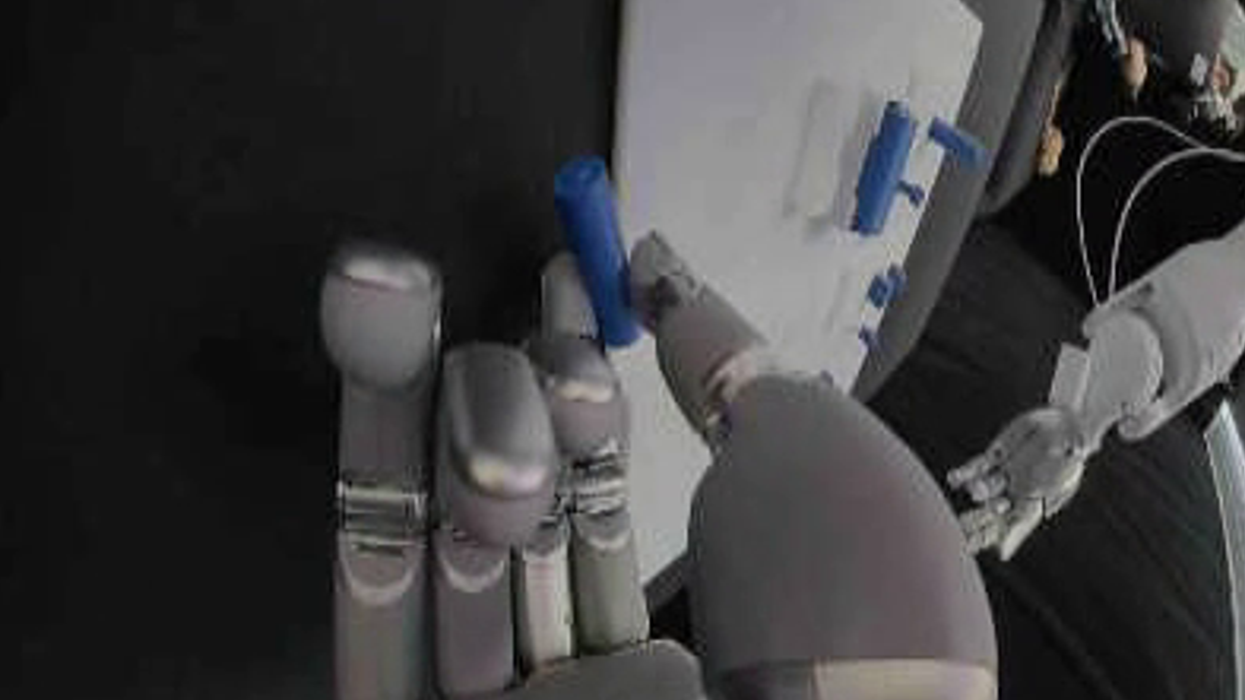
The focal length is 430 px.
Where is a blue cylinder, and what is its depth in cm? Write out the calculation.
Pixel: (885, 163)
Endpoints: (863, 233), (902, 106)
Size in pixels = √((902 − 863)² + (233 − 106)²) = 133 px
Physical size ≈ 6.0 cm
Depth = focal length × physical size / size in pixels = 430 × 6.0 / 133 = 19.4 cm
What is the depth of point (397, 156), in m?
0.087
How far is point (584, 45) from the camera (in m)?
0.101
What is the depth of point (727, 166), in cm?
15.7
